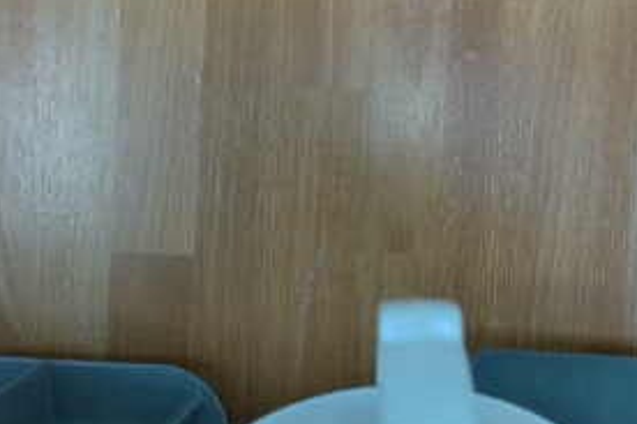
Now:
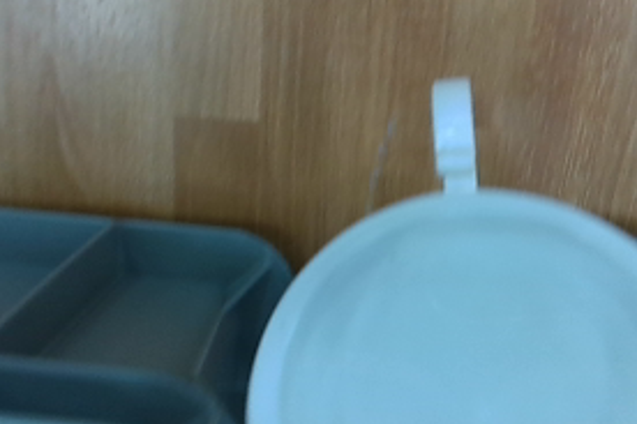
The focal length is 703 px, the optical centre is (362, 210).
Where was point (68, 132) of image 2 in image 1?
[6, 273]
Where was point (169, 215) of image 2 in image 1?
[102, 354]
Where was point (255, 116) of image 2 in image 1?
[190, 250]
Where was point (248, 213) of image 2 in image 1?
[181, 346]
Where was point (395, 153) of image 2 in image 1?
[325, 279]
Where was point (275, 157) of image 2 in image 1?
[209, 289]
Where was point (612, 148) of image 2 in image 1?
[525, 267]
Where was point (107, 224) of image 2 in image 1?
[37, 363]
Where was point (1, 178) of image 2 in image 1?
out of view
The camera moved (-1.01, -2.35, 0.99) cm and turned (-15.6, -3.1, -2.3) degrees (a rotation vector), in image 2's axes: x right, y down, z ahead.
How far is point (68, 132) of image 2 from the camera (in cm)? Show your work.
Same point in image 1: (6, 273)
Lens distortion: small
With the camera's turn undone = (6, 273) rotated by (15.6, 3.1, 2.3) degrees = (49, 67)
Parallax in y = 67 − 132 = -65 px
Pixels from centre = 67 − 210 = -143 px
Depth = (focal length × move down − pixels from centre × move ahead) ÷ parallax = (703 × (-2.35) − (-143) × 0.99) ÷ (-65) = (-1652.05 − (-141.57)) ÷ (-65) = -1510.48 ÷ (-65) = 23.2 cm
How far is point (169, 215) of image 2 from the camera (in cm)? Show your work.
Same point in image 1: (102, 354)
Lens distortion: small
With the camera's turn undone = (102, 354) rotated by (15.6, 3.1, 2.3) degrees = (147, 150)
Parallax in y = 150 − 215 = -65 px
Pixels from centre = 150 − 210 = -60 px
Depth = (focal length × move down − pixels from centre × move ahead) ÷ parallax = (703 × (-2.35) − (-60) × 0.99) ÷ (-65) = (-1652.05 − (-59.4)) ÷ (-65) = -1592.65 ÷ (-65) = 24.5 cm
